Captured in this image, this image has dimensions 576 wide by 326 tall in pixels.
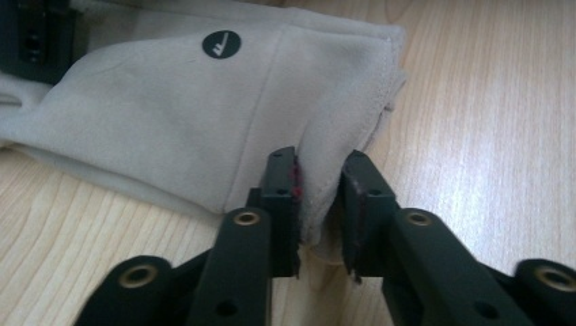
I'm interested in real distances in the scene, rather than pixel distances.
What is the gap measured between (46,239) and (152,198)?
0.190 feet

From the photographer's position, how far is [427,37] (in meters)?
0.137

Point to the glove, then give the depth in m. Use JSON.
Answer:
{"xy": [169, 116], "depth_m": 0.116}

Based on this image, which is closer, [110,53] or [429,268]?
[429,268]

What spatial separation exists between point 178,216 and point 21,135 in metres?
0.074

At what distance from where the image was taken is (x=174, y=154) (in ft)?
0.361

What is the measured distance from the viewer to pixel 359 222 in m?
0.075

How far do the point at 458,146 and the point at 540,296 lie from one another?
0.234 feet

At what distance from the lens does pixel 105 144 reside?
0.114 metres

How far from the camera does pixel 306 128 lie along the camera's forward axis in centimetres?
10.7

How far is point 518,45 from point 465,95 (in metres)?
0.037

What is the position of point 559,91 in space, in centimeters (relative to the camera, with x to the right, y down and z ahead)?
(10.9, -2.8, 11.7)

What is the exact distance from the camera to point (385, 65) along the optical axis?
0.337ft

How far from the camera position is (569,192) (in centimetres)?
10.1

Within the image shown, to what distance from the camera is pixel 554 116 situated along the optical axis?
113 millimetres

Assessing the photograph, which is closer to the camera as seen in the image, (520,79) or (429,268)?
(429,268)

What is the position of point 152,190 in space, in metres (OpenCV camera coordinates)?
(-0.049, 0.010, 0.108)
